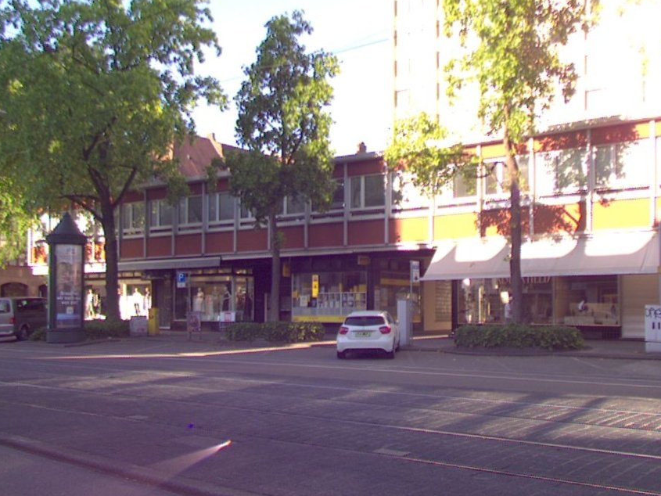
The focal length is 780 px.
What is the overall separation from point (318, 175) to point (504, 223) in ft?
25.4

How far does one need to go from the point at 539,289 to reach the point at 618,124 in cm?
923

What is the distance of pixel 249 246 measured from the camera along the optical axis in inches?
1525

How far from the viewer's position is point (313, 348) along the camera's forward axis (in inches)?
1146

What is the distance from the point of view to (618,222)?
27998 mm

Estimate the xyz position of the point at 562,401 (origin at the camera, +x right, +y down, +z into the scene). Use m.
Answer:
(3.35, 2.16, 11.15)

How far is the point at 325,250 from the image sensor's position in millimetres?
36157

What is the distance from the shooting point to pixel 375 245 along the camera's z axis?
34.4 meters

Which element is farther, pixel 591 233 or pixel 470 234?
pixel 470 234

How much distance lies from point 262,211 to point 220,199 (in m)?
6.92

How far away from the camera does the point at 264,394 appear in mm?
12178

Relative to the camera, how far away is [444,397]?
11.8 metres

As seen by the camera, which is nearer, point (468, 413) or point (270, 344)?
point (468, 413)

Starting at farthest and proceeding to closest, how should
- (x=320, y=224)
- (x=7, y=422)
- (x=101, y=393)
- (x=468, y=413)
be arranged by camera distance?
(x=320, y=224), (x=101, y=393), (x=468, y=413), (x=7, y=422)

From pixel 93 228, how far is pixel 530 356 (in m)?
30.4

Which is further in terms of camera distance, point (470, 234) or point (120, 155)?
point (120, 155)

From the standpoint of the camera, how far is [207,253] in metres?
40.5

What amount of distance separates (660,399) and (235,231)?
29.0 m

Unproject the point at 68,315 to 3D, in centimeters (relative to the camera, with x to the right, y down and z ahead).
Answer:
(-1080, 272, 3219)

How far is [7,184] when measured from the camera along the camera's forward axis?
141ft

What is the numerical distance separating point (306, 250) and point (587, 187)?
13.4 meters

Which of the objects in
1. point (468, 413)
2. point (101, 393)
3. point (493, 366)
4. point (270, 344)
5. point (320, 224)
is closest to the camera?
point (468, 413)

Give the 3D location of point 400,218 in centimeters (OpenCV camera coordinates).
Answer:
(301, -122, 3377)
